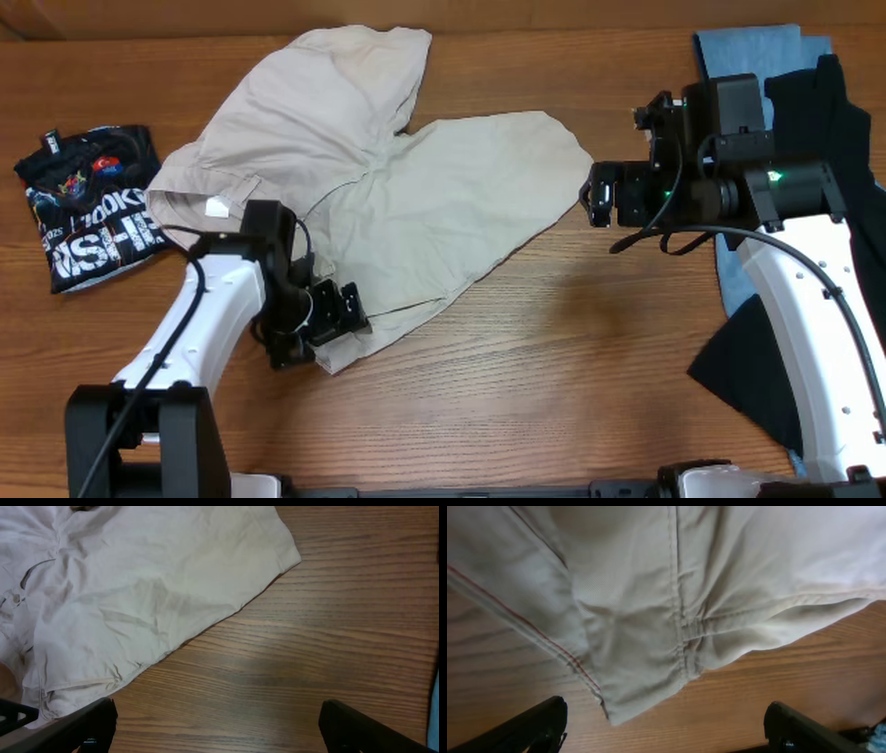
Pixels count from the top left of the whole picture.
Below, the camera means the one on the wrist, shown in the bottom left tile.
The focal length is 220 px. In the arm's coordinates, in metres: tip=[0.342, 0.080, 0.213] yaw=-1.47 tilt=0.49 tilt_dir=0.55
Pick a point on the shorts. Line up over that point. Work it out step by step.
Shorts: pixel (137, 596)
Going straight down, the gripper lands at: (254, 655)
Error right in the image ≈ -0.187 m
Error up in the image ≈ 0.089 m
Image right, in the arm's axes = (cos(yaw), sin(yaw)) = (cos(-1.47), sin(-1.47)) = (0.101, -0.995)
Image up, in the arm's axes = (-sin(yaw), cos(yaw)) = (0.995, 0.101)
Move = error right × image right + error up × image up = -0.187 × (0.101, -0.995) + 0.089 × (0.995, 0.101) = (0.070, 0.195) m
Goal = tip + move = (0.342, 0.080) + (0.070, 0.195) = (0.412, 0.275) m
Distance to move = √(0.070² + 0.195²) = 0.207 m
Lined up before the move (within 0.02 m)? 0.207 ≥ 0.02, so no
